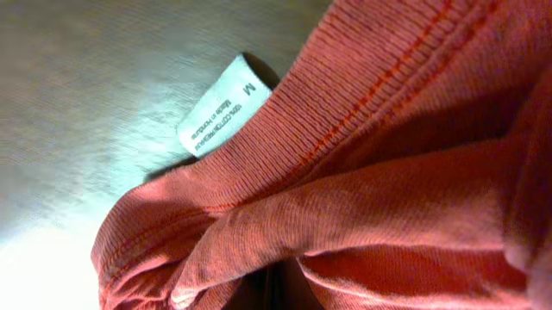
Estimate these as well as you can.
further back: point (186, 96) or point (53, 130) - point (53, 130)
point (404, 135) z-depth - 6.7 cm
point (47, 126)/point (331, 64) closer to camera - point (331, 64)
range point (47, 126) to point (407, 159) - 12.4 cm
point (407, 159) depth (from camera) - 6.8 cm
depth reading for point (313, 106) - 6.8 cm
